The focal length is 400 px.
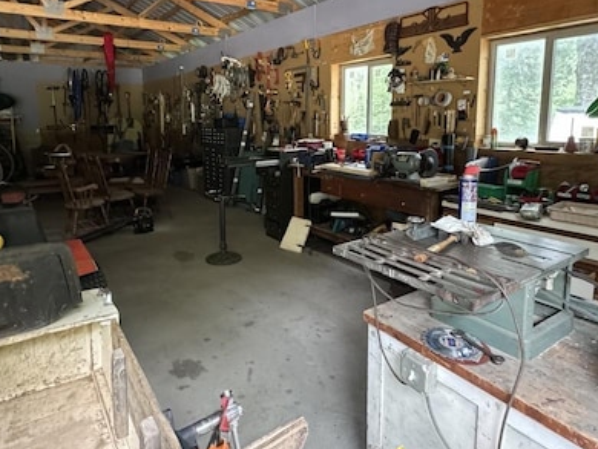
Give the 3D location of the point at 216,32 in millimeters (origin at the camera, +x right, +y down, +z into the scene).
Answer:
(-1362, -3167, 6024)

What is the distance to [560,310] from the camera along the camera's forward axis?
1423mm

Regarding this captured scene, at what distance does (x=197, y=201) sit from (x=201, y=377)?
14.1 ft

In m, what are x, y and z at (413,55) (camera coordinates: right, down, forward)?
(1.03, -1.56, 3.52)

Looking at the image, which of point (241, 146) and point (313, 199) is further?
point (241, 146)

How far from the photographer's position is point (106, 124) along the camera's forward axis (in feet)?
28.2

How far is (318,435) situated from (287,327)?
883 mm

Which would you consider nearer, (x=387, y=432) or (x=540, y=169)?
(x=387, y=432)

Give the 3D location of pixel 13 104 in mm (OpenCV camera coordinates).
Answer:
(-6111, -2563, 7708)

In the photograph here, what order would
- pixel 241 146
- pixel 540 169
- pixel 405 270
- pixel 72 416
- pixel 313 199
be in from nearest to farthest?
1. pixel 405 270
2. pixel 72 416
3. pixel 540 169
4. pixel 313 199
5. pixel 241 146

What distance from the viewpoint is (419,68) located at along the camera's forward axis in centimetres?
349

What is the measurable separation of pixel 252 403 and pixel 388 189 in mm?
1846

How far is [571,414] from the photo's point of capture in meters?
1.08

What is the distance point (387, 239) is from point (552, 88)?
7.55 feet

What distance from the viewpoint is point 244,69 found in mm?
5698

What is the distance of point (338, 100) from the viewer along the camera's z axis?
454cm

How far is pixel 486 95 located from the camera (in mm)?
3211

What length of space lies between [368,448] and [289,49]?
4.52 m

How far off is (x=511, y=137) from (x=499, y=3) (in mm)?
1015

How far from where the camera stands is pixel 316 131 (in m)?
4.81

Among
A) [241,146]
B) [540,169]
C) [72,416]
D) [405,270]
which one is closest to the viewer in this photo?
[405,270]

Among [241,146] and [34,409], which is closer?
[34,409]

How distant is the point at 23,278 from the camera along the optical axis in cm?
128
